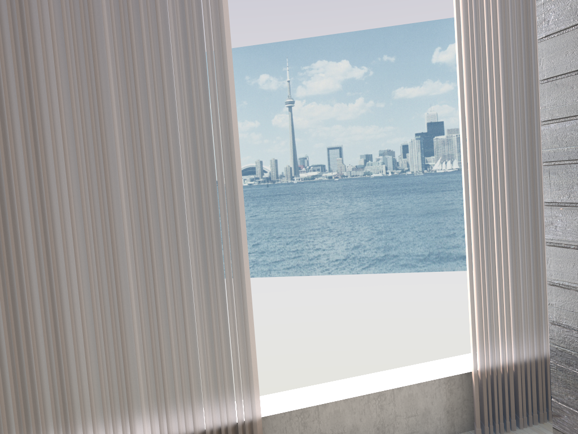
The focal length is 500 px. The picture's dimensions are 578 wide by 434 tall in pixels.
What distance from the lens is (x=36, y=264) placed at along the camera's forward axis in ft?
5.15

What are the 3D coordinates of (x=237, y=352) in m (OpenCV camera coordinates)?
(-0.19, 0.49, 1.81)

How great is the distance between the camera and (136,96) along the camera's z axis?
1637mm

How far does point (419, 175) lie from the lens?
29839 mm

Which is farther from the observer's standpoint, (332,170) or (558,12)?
(332,170)

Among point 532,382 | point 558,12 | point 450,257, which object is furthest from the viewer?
point 450,257

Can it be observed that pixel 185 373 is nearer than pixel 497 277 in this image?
Yes

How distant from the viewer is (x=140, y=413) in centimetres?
172

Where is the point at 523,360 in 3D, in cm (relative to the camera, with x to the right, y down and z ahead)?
(101, 62, 215)

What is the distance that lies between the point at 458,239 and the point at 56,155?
98.9 feet

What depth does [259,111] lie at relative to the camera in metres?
31.6

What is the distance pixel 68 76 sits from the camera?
160 centimetres

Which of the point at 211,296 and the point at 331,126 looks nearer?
the point at 211,296

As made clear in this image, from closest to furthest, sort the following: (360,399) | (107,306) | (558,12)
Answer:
(558,12) < (107,306) < (360,399)

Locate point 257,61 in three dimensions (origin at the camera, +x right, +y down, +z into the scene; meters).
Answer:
(-2.00, -9.74, 31.37)

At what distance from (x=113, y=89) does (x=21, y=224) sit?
510 millimetres

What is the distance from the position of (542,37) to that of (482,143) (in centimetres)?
58

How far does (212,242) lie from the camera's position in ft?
5.68

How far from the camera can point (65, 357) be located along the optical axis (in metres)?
1.60

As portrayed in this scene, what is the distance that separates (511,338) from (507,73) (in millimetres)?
1112

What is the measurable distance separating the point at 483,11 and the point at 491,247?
96 centimetres

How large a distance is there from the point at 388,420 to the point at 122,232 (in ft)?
4.27

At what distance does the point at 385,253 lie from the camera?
3067cm
